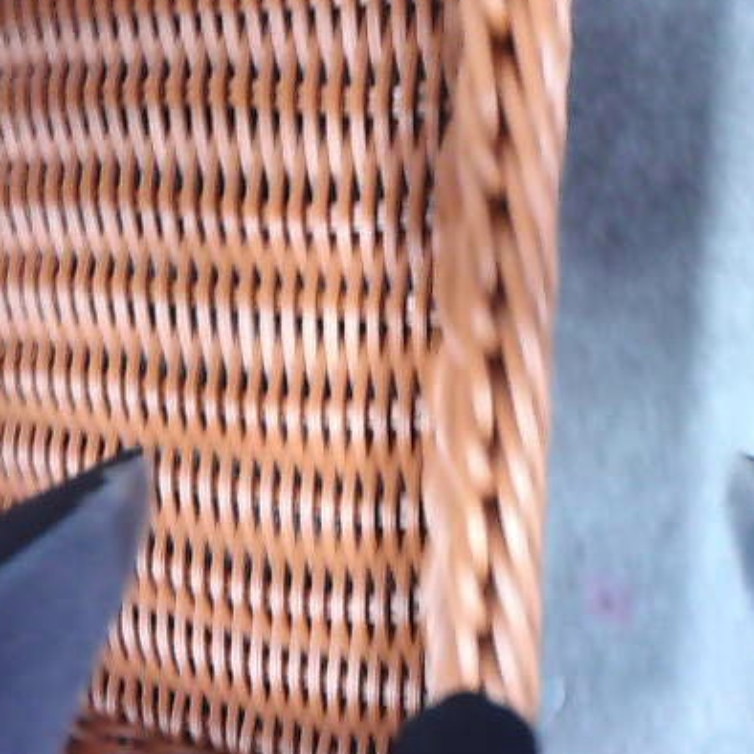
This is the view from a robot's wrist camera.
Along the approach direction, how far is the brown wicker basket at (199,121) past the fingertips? 7.2 cm more.
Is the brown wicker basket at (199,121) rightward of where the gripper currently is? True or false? false
